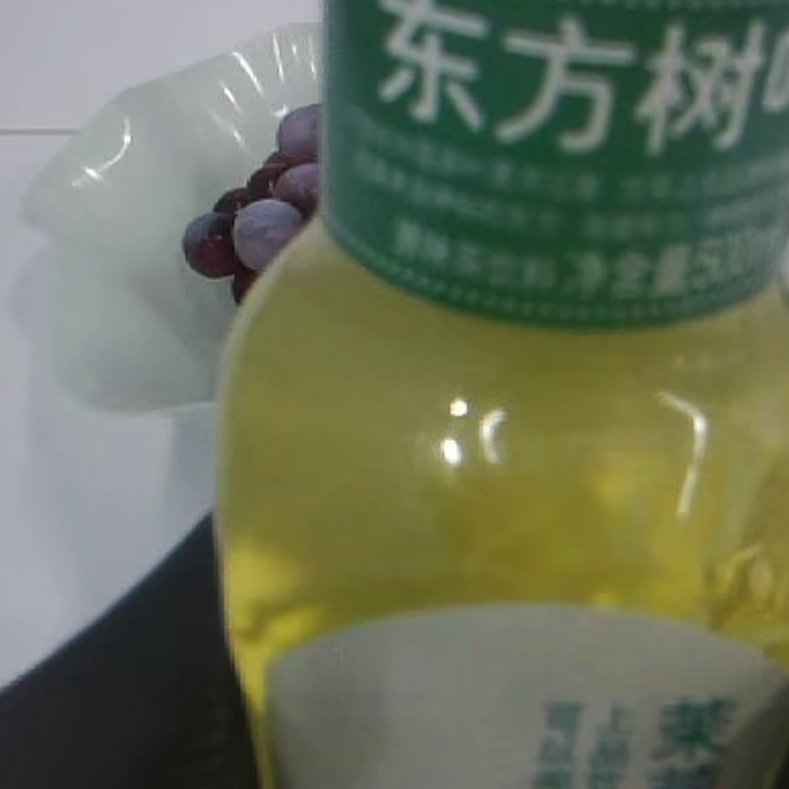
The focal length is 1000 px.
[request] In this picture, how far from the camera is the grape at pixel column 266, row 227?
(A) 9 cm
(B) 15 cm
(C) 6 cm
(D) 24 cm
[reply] D
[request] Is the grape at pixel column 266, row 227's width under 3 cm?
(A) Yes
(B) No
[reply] A
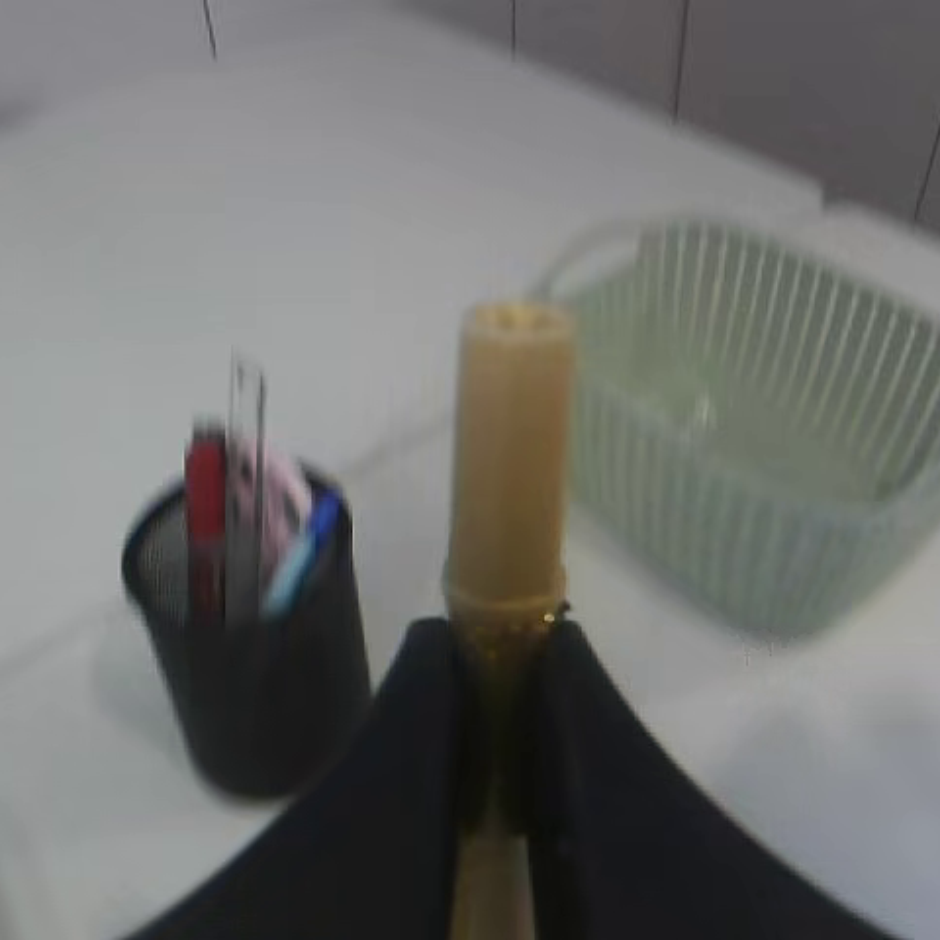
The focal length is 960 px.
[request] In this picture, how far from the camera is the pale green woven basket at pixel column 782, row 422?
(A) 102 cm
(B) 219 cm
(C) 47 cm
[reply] C
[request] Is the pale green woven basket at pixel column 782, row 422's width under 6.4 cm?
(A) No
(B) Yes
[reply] A
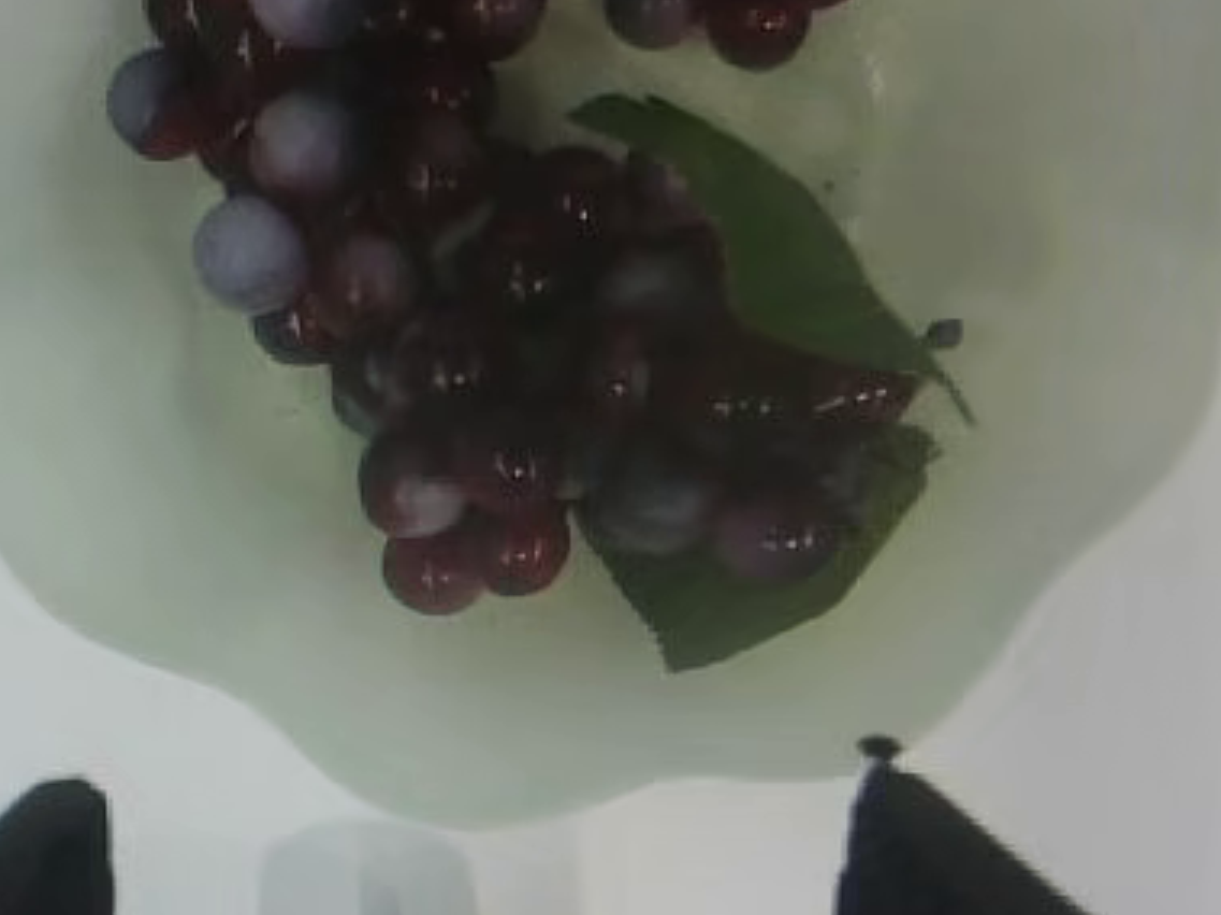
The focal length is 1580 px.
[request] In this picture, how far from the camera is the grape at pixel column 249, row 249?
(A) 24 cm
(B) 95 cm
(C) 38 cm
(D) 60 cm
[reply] A
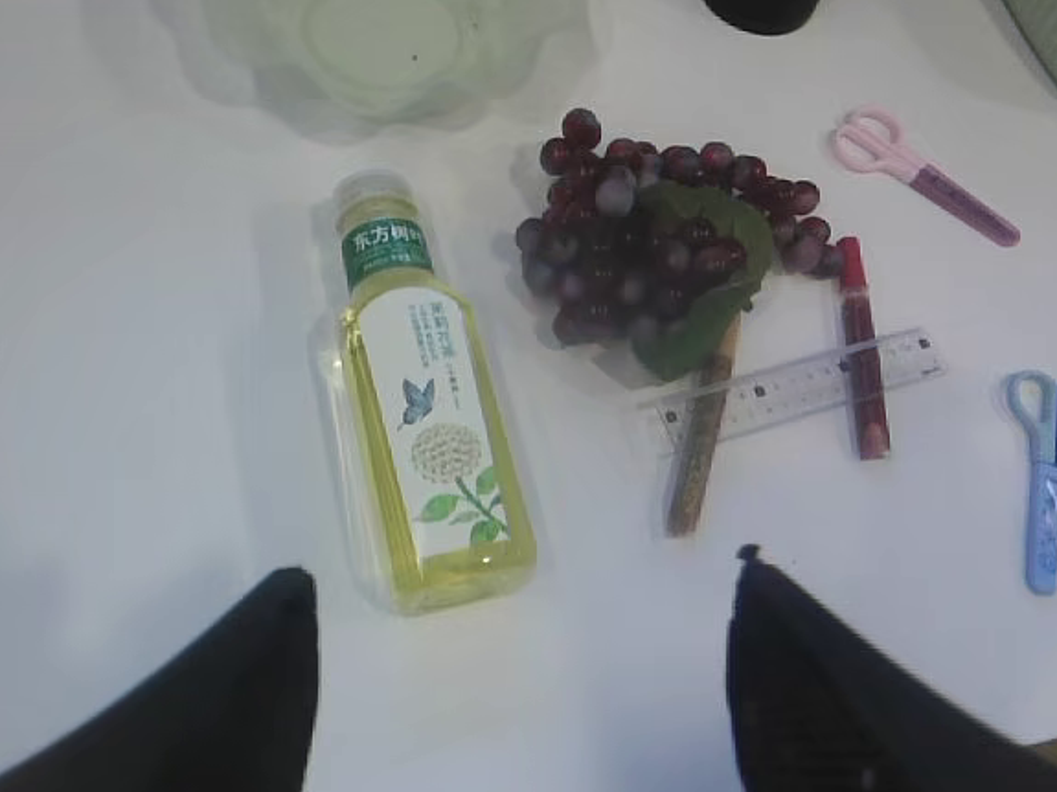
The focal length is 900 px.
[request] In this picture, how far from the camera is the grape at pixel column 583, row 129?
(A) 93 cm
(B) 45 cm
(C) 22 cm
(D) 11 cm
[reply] B
